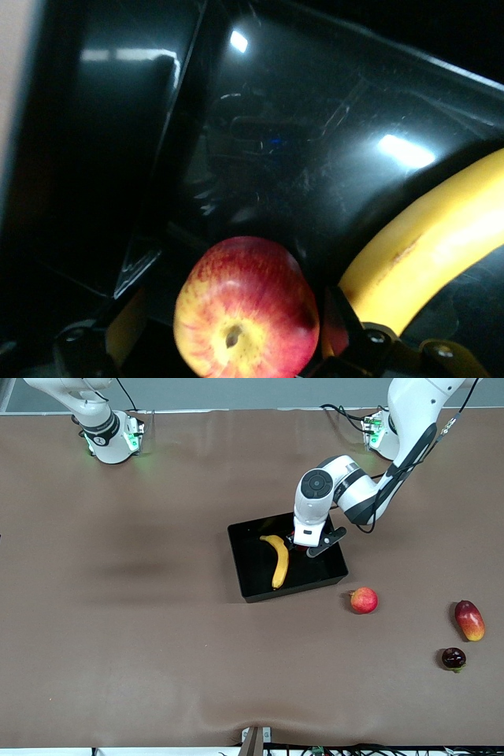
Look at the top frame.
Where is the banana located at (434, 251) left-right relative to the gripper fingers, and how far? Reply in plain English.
Taken left-right from the claw, the banana located at (434, 251) is located 9.8 cm to the right.

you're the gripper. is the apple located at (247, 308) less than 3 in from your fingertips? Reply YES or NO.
YES.

